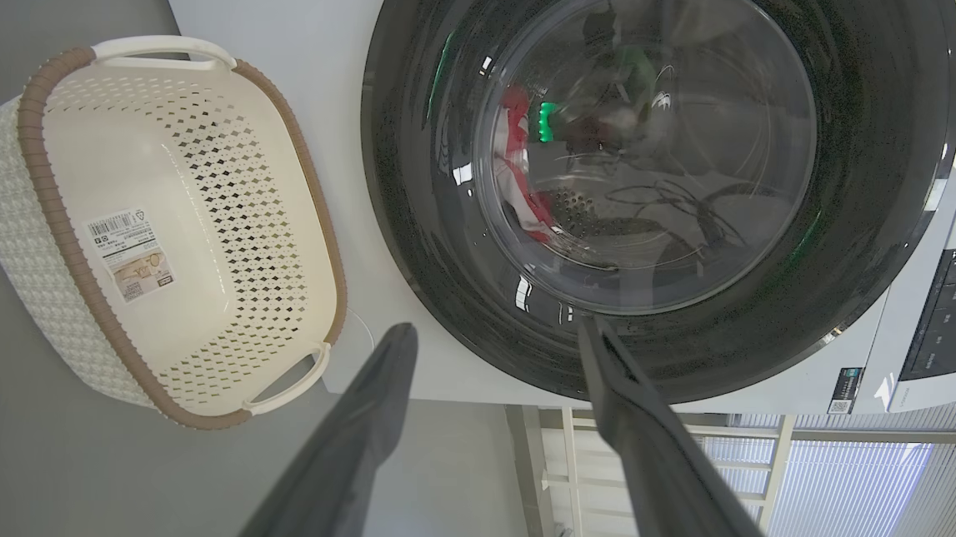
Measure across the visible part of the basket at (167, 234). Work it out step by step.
Actual size ≈ 27.2 cm
Edges: (79, 48), (253, 413)
Size in pixels = √((253 - 79)² + (413 - 48)²) = 404 px
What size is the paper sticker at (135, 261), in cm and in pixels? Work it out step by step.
Actual size ≈ 7.3 cm
Edges: (112, 215), (151, 292)
Size in pixels = √((151 - 112)² + (292 - 215)²) = 86 px
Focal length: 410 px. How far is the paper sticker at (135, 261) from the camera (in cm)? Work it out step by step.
Depth = focal length × actual size / size in pixels = 410 × 7.3 / 86 = 34.8 cm
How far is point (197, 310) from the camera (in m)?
0.409
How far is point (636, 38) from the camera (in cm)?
33.9
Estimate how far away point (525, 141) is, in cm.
40.9
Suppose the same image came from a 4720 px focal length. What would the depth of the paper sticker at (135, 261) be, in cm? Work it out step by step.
Depth = focal length × actual size / size in pixels = 4720 × 7.3 / 86 = 400.7 cm
